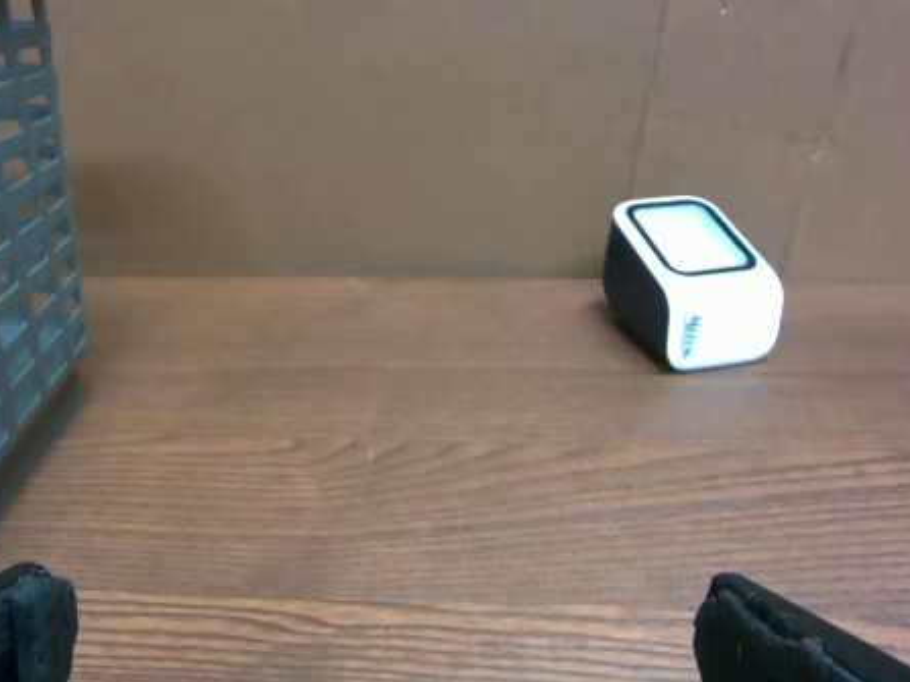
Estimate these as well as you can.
Hey, how wide's the white scanner at pixel (697, 281)? I need it in cm.
12.3
Depth estimate for the white scanner at pixel (697, 281), please. I need it in cm.
44.7
